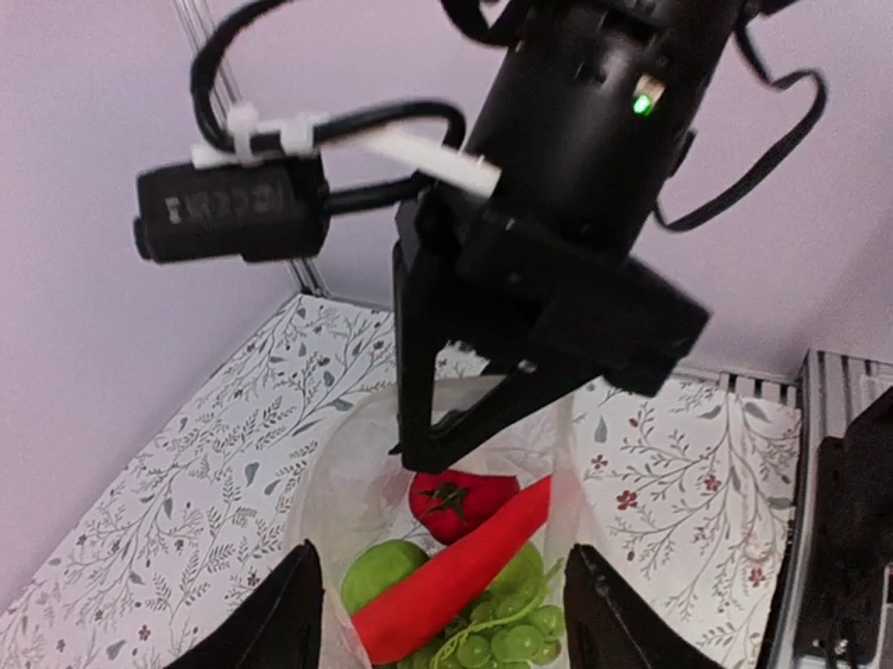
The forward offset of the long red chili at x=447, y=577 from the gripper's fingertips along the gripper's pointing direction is 0.10m.
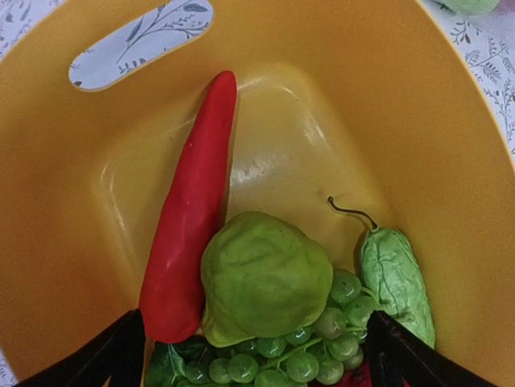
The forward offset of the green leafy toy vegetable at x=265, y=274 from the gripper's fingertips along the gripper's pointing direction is 0.02m.
